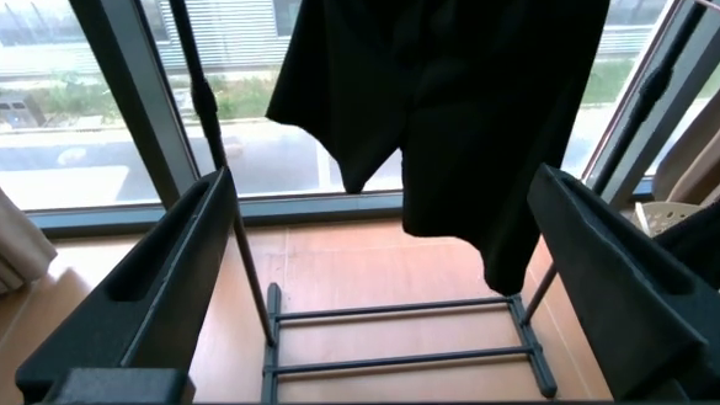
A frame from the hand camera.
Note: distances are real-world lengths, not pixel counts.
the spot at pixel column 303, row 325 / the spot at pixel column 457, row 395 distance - 46.9 cm
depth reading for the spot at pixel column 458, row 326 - 120.0 cm
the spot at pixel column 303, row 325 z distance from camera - 119.5 cm
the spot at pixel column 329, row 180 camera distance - 148.9 cm
